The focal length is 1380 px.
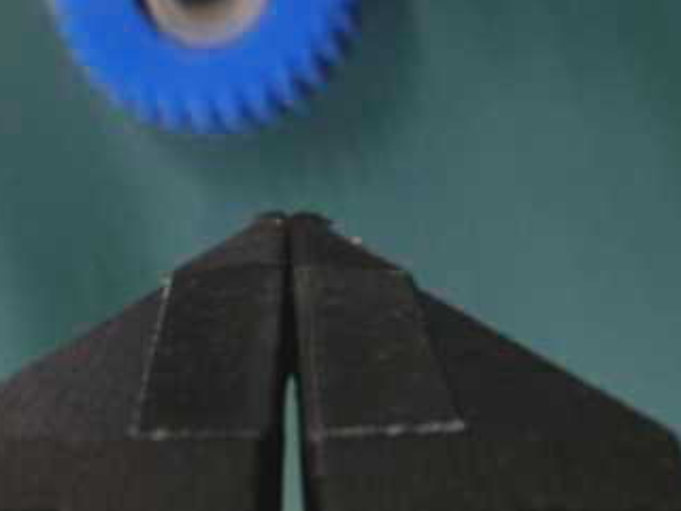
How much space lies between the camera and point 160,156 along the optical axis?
29.0 cm

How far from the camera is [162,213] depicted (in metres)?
0.290

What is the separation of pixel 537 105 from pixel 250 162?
0.060 meters

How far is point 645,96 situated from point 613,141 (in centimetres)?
1.1

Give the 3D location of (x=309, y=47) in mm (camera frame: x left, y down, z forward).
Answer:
(6, -41, 275)

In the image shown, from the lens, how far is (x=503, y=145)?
0.934 feet

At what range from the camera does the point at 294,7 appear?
27.5 cm

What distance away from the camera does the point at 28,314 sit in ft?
0.960

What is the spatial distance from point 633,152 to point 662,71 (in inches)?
0.68

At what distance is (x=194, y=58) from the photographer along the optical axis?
0.912ft

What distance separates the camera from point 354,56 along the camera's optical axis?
28.8 centimetres

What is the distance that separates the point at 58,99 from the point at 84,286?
40 millimetres

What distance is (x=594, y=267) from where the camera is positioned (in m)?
0.282

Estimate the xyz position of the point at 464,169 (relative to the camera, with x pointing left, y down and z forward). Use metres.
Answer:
(-0.026, -0.018, 0.286)

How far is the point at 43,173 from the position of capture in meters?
0.292

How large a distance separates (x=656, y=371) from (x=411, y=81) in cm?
7.7

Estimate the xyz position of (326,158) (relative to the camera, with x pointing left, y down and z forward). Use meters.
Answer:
(0.003, -0.020, 0.288)

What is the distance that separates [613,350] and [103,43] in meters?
0.121
